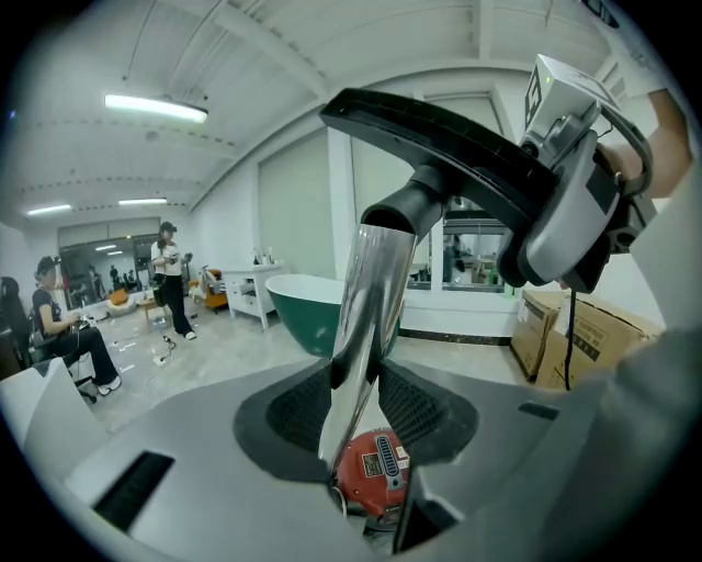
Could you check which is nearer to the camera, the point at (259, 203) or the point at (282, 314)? the point at (282, 314)
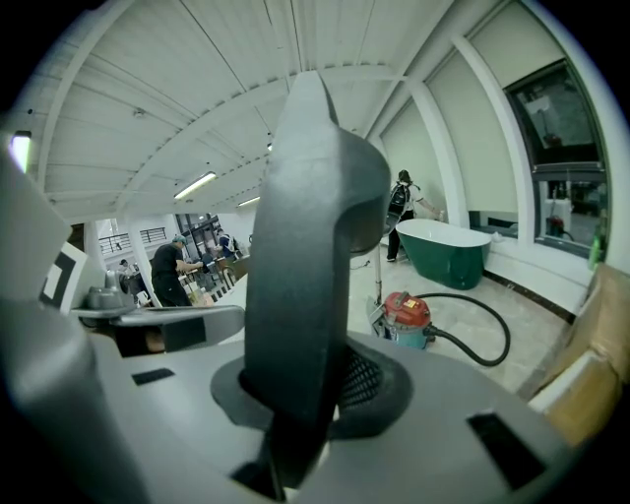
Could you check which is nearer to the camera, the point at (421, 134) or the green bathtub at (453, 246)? the green bathtub at (453, 246)
